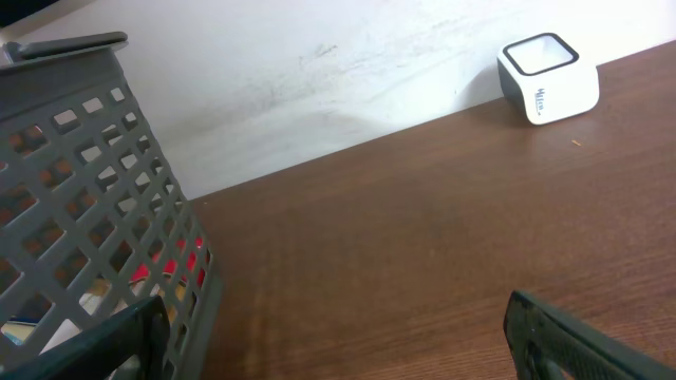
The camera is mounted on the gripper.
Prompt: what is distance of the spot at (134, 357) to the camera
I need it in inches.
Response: The camera is 3.4 in from the spot at (134, 357).

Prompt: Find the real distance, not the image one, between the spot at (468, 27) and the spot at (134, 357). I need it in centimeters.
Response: About 59.5 cm.

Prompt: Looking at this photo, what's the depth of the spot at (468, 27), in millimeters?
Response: Maybe 534 mm.

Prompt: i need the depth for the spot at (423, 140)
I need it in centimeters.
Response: Approximately 55.6 cm.

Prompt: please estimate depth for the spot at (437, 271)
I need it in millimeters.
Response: I'd say 320 mm.

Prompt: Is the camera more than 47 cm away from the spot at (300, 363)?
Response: No.

